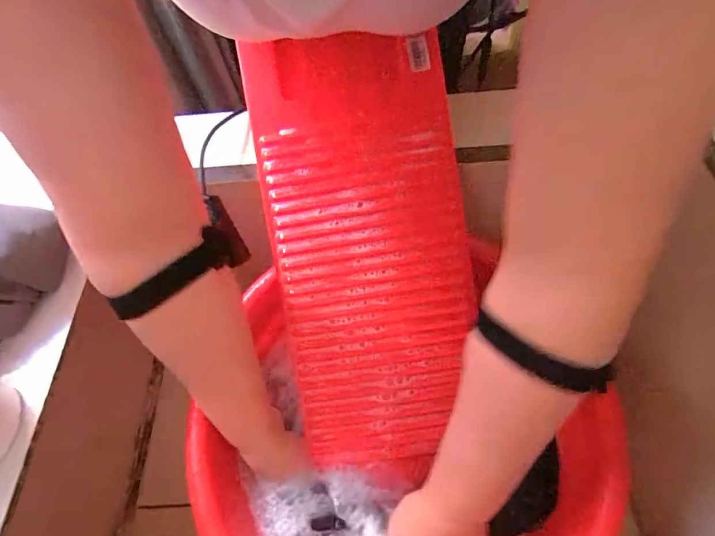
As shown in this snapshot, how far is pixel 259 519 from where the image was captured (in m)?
0.379

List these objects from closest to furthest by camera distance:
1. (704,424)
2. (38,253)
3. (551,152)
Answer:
(551,152), (38,253), (704,424)

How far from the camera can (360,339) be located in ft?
1.326

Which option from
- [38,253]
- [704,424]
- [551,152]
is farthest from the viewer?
[704,424]

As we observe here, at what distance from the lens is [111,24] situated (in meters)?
0.236

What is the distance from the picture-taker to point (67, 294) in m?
0.361

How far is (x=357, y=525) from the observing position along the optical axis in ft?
1.282

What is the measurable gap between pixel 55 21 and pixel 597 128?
295 millimetres

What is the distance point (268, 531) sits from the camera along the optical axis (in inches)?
14.75

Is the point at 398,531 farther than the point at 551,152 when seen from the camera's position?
Yes

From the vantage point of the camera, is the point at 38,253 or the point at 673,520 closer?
the point at 38,253

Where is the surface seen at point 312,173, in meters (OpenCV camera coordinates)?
(-0.044, -0.093, 0.399)

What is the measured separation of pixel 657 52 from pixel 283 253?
31.4 centimetres

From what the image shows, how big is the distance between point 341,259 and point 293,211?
0.066 metres

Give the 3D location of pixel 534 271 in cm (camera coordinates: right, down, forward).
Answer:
(10.8, 0.2, 24.9)

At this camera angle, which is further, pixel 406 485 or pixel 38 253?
pixel 406 485

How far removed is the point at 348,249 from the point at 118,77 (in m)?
0.227

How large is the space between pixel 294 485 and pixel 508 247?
309mm

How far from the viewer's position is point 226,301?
0.333m

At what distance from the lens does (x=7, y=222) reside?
0.317 m

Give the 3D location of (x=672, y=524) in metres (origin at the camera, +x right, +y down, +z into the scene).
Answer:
(0.308, 0.251, 0.398)

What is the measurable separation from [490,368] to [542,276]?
0.294 ft

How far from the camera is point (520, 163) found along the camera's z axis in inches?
10.46
